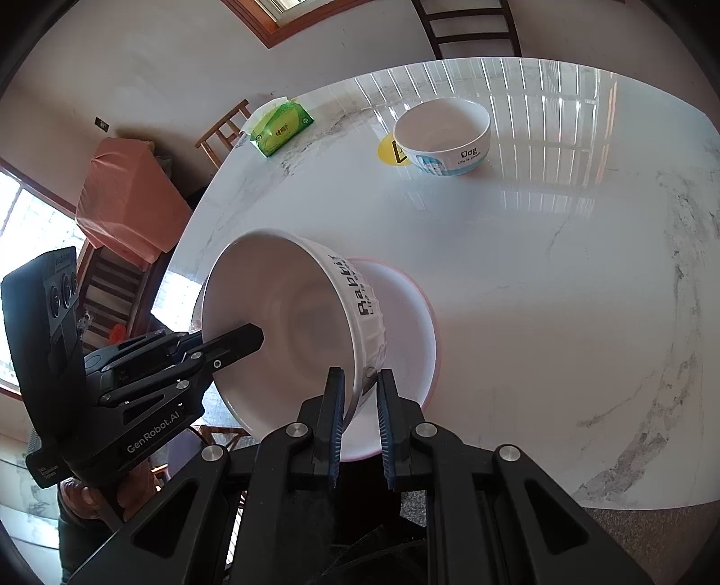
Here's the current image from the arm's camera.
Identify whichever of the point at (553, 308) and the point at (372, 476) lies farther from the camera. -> point at (372, 476)
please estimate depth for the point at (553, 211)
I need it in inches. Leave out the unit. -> 8.8
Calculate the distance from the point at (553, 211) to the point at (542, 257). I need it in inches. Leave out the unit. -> 2.3
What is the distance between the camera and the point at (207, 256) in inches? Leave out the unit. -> 19.7
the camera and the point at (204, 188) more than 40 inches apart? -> Yes.
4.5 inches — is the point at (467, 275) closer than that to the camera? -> No.
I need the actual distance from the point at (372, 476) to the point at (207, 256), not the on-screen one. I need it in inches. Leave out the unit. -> 20.0
